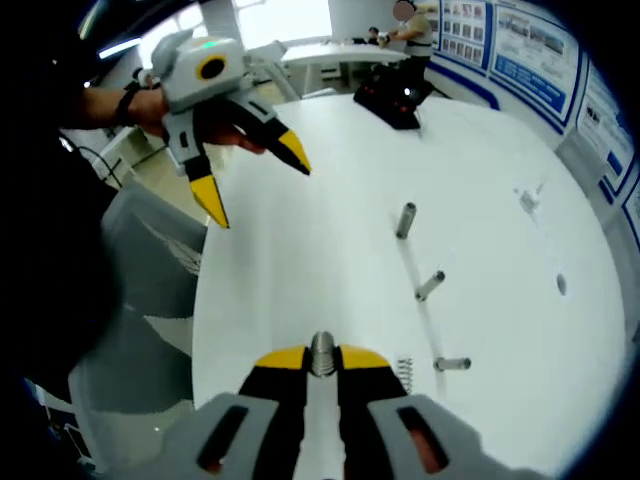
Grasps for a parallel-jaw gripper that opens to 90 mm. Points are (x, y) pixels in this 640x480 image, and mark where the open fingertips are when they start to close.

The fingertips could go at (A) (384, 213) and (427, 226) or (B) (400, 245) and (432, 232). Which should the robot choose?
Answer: A

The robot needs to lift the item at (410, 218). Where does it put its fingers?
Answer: [[395, 229], [415, 218]]

